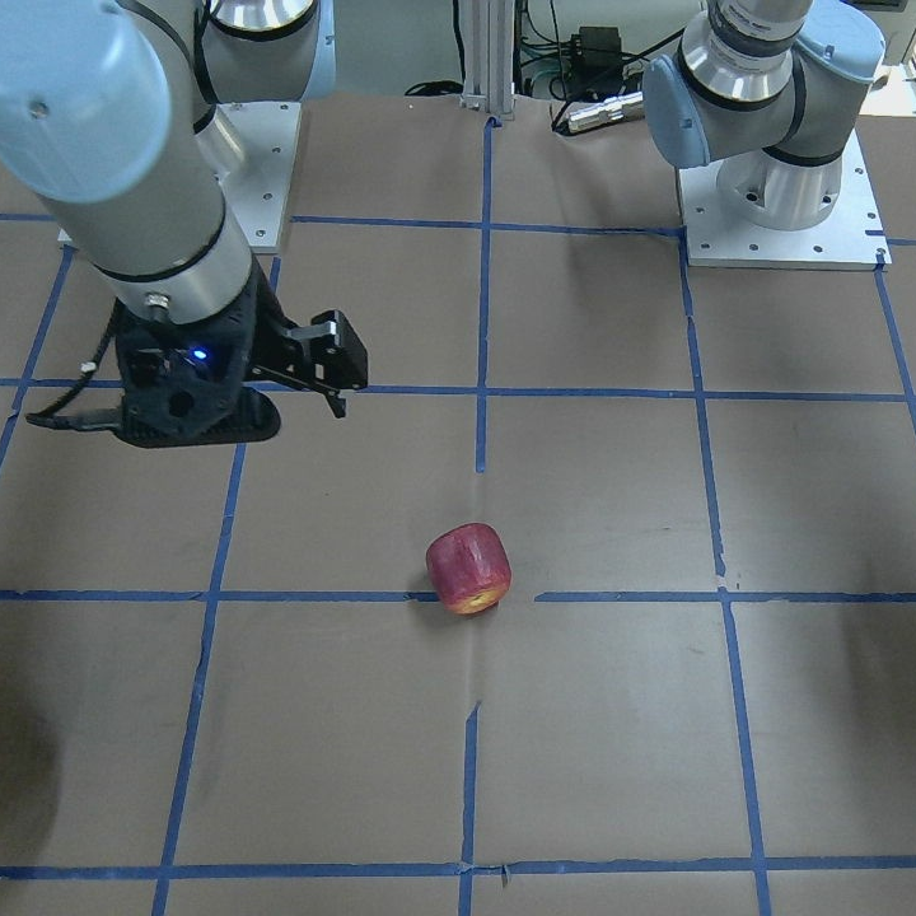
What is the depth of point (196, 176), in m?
0.41
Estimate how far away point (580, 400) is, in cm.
97.4
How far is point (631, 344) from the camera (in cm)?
100.9
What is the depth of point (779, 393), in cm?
99.0
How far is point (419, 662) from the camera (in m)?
0.82
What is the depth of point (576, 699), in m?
0.81
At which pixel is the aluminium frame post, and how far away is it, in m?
(489, 26), 1.090 m
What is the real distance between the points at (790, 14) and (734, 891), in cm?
75.8
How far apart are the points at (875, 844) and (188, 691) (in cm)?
61.6
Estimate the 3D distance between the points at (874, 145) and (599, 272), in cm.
45.0
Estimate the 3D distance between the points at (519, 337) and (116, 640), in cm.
51.3
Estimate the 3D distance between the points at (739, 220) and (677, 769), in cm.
66.4
